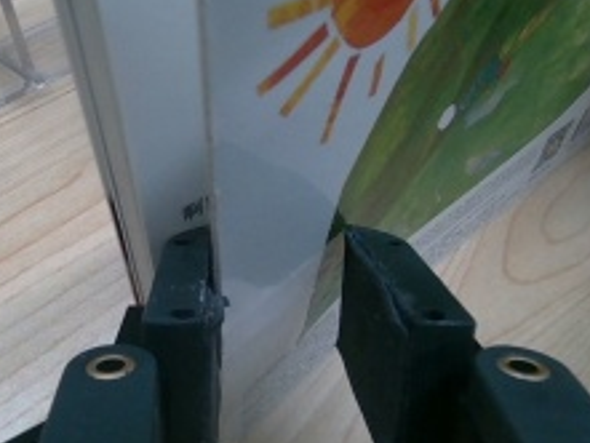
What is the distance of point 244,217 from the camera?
0.077 m

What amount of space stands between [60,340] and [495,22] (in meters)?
0.125

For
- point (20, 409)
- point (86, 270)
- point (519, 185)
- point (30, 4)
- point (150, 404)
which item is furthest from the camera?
point (30, 4)

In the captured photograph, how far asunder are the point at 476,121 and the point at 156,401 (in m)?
0.089

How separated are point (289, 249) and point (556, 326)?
3.95 inches

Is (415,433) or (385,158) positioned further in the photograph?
(385,158)

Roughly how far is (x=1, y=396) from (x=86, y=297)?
0.035 meters

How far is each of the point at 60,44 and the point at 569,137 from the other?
208 millimetres

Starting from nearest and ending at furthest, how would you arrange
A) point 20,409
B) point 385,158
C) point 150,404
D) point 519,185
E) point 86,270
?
point 150,404, point 385,158, point 20,409, point 86,270, point 519,185

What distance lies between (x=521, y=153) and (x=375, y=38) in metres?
0.108

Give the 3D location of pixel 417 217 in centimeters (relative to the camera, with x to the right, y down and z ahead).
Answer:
(2.7, -0.1, 13.3)

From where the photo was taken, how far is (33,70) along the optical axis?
0.729ft

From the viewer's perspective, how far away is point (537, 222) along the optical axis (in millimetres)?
186

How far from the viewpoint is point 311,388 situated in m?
0.141

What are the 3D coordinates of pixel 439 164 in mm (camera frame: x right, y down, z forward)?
(28, -11, 119)

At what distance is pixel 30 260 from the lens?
0.549 feet

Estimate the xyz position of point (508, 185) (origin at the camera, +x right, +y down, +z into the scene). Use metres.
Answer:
(0.062, -0.010, 0.180)

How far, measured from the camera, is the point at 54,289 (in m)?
0.160

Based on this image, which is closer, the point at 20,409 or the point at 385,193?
the point at 385,193

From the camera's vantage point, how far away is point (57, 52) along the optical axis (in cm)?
24.8

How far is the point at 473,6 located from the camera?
9.4cm

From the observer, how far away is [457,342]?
0.237 ft

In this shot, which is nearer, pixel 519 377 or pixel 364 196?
pixel 519 377
